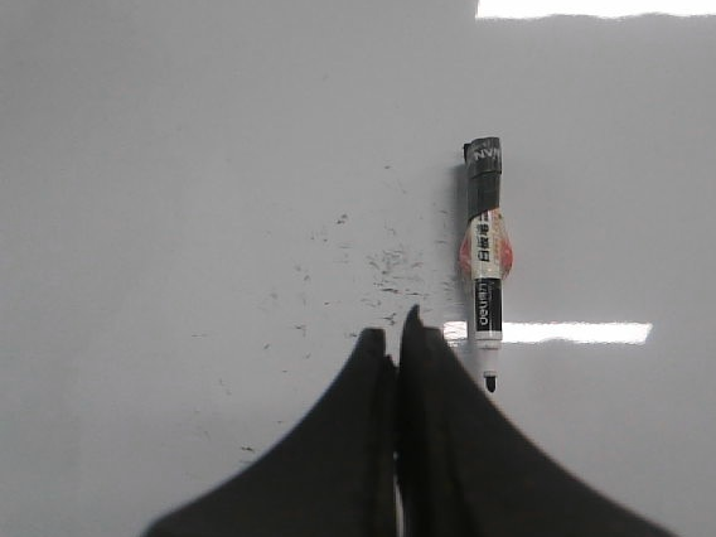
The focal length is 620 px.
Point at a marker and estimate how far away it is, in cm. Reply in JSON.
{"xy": [485, 252], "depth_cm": 32.6}
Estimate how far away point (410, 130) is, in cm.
36.7
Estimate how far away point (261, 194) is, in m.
0.360
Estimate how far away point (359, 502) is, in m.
0.062
